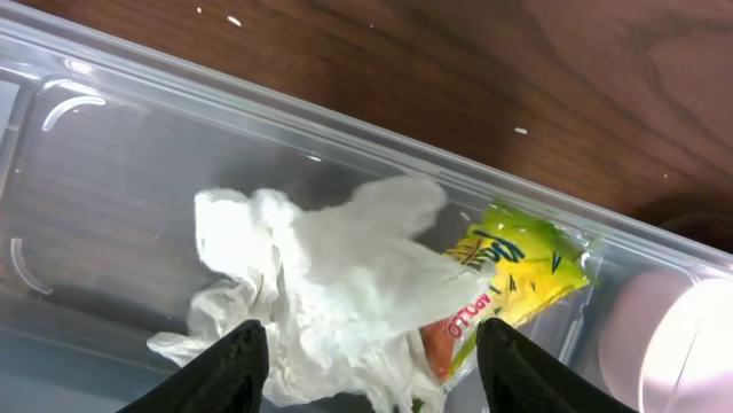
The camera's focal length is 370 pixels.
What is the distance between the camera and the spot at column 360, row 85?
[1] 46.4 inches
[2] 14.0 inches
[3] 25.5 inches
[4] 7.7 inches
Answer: 4
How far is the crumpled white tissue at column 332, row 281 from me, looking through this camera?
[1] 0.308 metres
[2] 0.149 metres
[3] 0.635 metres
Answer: 2
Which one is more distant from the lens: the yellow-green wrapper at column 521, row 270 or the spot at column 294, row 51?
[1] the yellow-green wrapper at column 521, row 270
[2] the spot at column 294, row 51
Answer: 2
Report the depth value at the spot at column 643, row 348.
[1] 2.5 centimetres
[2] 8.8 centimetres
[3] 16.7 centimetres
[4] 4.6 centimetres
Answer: 3
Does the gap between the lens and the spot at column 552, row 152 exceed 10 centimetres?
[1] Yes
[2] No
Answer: 1
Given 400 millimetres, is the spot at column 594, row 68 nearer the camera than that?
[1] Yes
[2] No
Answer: 1
